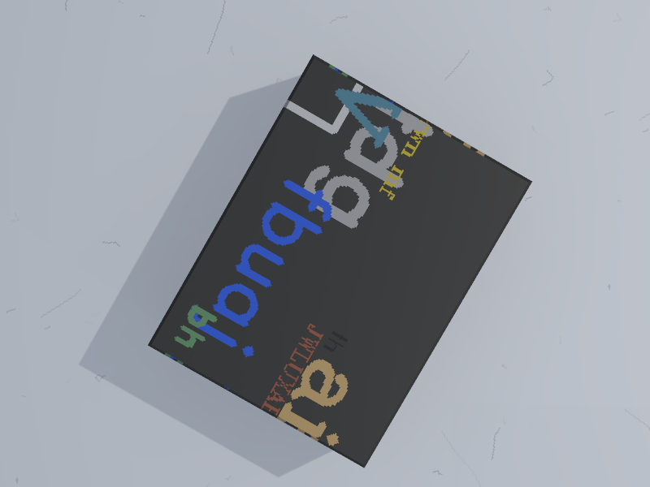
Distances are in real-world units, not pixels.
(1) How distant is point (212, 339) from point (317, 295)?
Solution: approximately 2.8 cm
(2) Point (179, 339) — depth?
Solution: approximately 21.8 cm
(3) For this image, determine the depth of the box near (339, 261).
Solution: approximately 21.7 cm
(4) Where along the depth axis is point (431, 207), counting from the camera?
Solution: approximately 21.6 cm
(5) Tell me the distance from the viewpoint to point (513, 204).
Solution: approximately 21.6 cm
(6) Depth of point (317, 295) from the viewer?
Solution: approximately 21.7 cm
